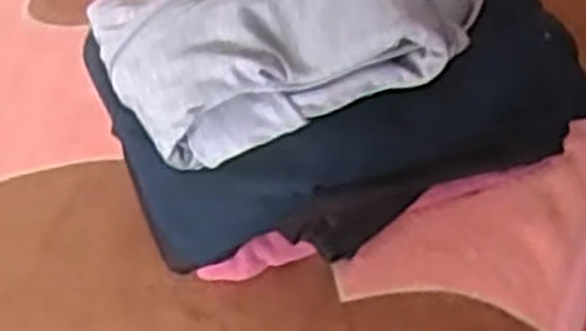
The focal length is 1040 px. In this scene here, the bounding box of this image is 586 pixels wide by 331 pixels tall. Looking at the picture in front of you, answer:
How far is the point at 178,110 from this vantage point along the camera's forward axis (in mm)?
613

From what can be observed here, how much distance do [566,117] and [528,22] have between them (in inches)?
2.91

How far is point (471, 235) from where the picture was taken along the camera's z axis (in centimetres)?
71.1

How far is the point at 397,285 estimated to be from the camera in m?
0.684

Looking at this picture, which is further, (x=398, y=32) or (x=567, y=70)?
(x=567, y=70)

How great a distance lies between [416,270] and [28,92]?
400 millimetres

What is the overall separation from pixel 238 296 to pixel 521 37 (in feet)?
0.850

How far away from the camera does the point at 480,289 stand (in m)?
0.681

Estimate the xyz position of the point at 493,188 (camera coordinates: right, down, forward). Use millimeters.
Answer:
(143, 17, 742)

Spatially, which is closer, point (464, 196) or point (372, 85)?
point (372, 85)

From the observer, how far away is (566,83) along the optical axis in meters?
0.699

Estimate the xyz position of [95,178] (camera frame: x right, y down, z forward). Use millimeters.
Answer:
(-154, 10, 809)

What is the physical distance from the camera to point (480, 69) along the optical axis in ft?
2.205

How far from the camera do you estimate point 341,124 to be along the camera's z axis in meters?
0.633

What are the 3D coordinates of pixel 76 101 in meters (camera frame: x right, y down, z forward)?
(-0.185, -0.055, 0.883)

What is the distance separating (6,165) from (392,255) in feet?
1.086

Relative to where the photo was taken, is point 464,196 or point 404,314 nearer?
point 404,314

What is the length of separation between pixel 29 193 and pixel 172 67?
0.234 m

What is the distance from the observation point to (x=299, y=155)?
633 mm

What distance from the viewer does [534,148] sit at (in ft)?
2.358

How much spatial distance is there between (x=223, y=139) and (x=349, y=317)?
0.143 m
